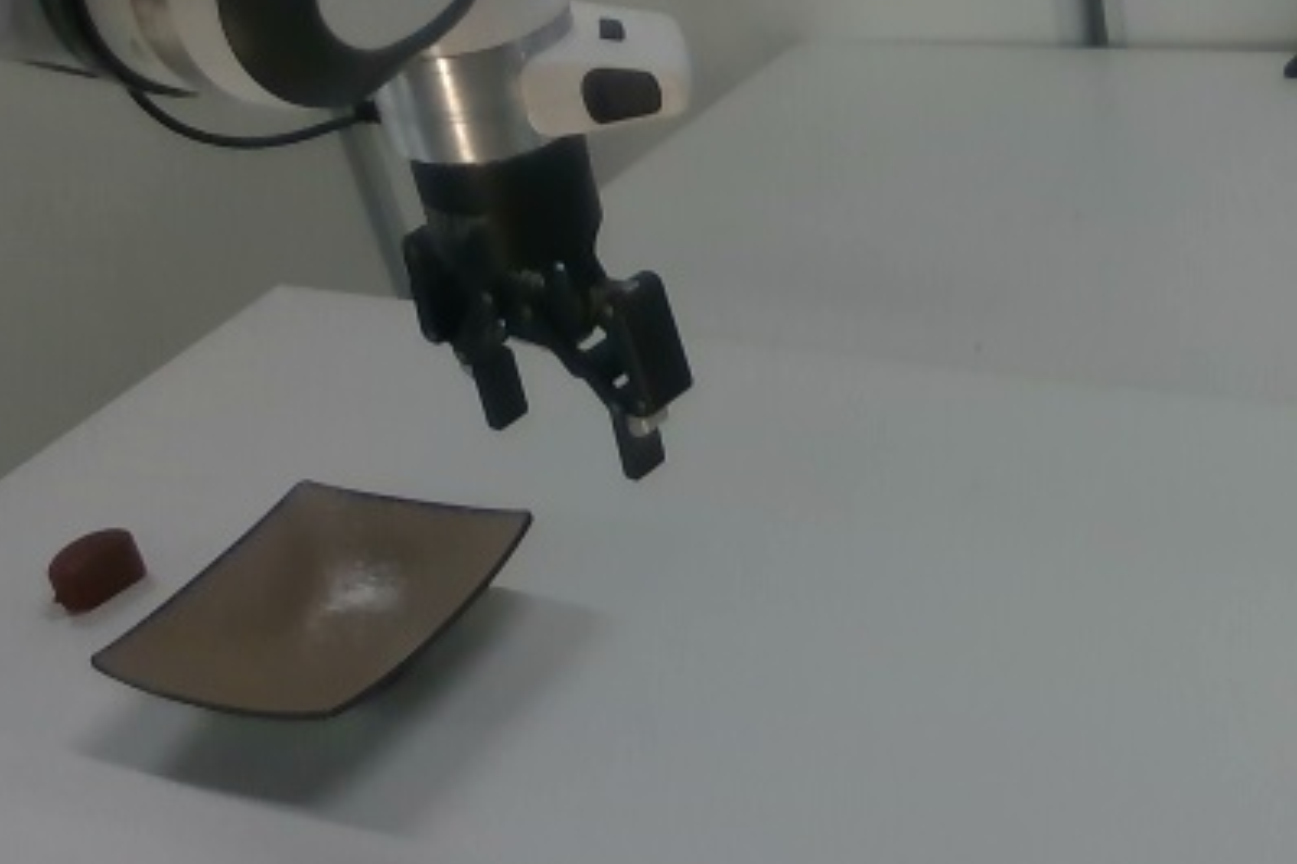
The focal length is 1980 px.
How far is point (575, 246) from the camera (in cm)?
86.0
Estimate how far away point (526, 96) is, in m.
0.806
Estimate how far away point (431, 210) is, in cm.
84.9
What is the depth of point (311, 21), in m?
0.696
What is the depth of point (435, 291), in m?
0.929
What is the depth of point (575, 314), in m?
0.873
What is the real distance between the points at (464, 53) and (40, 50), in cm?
15.6
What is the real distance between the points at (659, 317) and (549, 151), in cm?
8.5
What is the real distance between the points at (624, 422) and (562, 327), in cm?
5.2
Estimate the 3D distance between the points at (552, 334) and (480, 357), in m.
0.080
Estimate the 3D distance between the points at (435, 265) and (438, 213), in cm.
8.0
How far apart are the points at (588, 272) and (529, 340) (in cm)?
5.3
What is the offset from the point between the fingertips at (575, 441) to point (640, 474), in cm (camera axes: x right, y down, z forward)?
3.6, 1.6, -3.2
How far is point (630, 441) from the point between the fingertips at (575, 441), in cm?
5.4
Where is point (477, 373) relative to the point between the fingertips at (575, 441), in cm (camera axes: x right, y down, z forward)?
-4.6, -3.3, -0.2
